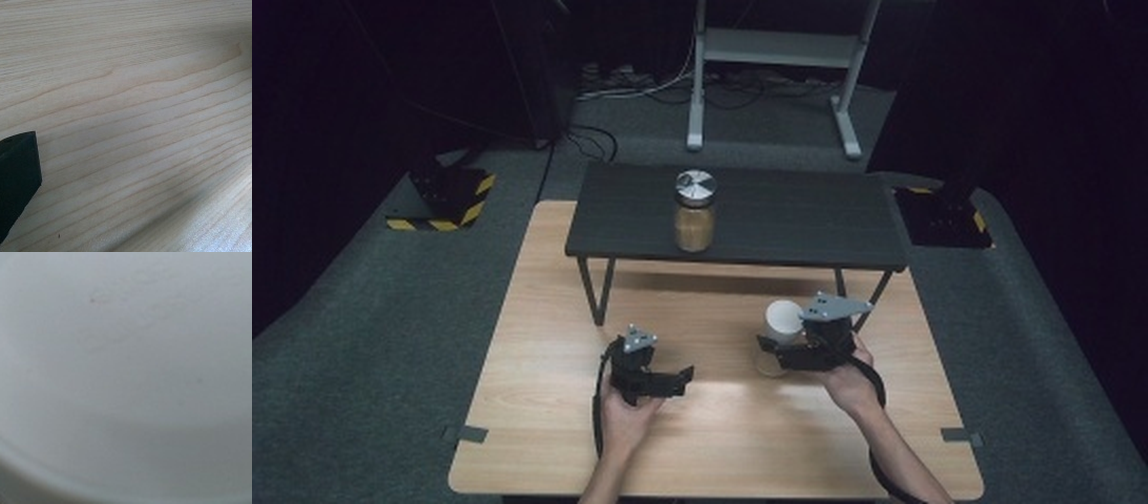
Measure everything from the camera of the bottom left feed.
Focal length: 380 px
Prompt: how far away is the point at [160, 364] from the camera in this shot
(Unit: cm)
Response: About 7.0 cm.

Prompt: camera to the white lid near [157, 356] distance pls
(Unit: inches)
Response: 2.8 in or so.

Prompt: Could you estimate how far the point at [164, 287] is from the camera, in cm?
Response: The point at [164, 287] sits about 8.2 cm away.

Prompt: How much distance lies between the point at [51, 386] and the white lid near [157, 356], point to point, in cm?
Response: My estimate is 2.0 cm.

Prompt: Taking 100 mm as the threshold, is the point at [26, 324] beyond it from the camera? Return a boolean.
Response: False

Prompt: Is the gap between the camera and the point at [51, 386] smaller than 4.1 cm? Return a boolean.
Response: False

